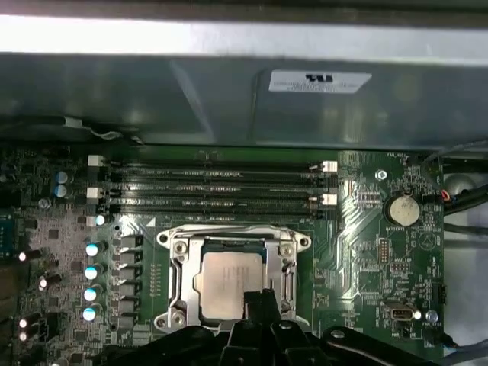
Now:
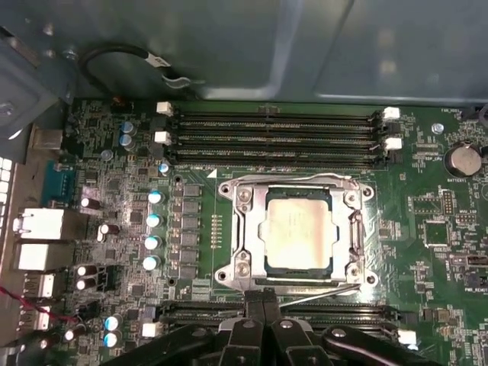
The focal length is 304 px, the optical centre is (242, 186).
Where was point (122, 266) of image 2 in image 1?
[65, 313]
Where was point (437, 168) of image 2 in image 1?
[376, 216]
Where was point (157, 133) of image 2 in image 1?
[89, 189]
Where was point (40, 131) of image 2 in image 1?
out of view
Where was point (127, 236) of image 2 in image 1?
[69, 284]
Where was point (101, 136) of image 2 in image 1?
[38, 182]
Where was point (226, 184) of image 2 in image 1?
[163, 234]
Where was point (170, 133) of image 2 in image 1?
[103, 188]
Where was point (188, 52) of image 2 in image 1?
[107, 118]
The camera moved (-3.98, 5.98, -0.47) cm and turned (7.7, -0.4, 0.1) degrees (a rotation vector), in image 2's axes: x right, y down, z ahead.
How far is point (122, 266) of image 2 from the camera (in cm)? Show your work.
In image 1: (65, 313)
Lens distortion: small
With the camera's turn undone = (65, 313) rotated by (-7.7, 0.4, -0.1) degrees = (56, 364)
Disparity in y = 364 - 266 = 98 px
Pixels from centre = 364 - 186 = 178 px
Depth = (focal length · move down - pixels from centre · move ahead) / disparity = (304 · 5.98 - 178 · (-0.47)) / 98 = (1817.92 - (-83.66)) / 98 = 1901.58 / 98 = 19.4 cm
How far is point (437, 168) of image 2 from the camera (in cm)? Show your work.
In image 1: (376, 216)
Lens distortion: small
With the camera's turn undone = (376, 216) rotated by (-7.7, 0.4, -0.1) degrees = (382, 258)
Disparity in y = 258 - 168 = 90 px
Pixels from centre = 258 - 186 = 72 px
Depth = (focal length · move down - pixels from centre · move ahead) / disparity = (304 · 5.98 - 72 · (-0.47)) / 90 = (1817.92 - (-33.84)) / 90 = 1851.76 / 90 = 20.6 cm
